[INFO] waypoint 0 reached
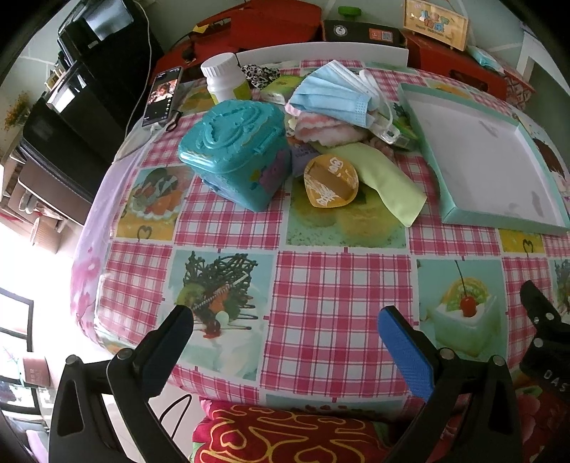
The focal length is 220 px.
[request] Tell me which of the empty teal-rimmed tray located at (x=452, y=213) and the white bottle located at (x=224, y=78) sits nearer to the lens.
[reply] the empty teal-rimmed tray
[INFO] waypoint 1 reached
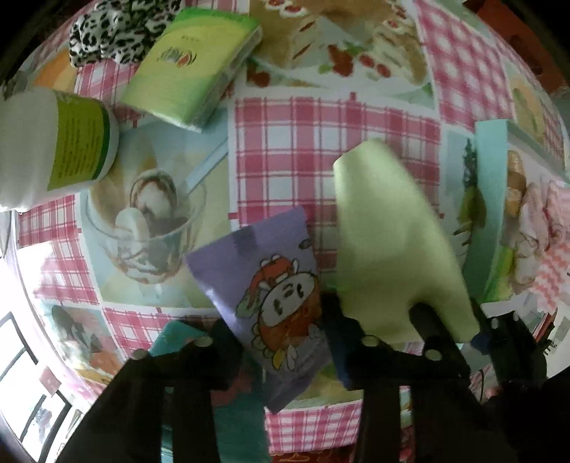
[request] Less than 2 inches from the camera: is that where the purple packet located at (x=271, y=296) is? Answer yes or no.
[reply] no
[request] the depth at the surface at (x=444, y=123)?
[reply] about 2.6 inches
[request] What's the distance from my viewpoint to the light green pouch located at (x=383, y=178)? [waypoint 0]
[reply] about 6.7 inches
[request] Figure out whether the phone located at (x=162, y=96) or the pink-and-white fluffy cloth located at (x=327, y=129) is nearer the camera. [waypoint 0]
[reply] the pink-and-white fluffy cloth
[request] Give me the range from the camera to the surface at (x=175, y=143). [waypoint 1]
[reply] about 2.7 inches
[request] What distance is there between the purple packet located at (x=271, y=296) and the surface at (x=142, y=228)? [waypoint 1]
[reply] about 2.4 inches
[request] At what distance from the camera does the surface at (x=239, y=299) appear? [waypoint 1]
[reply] about 3.1 inches
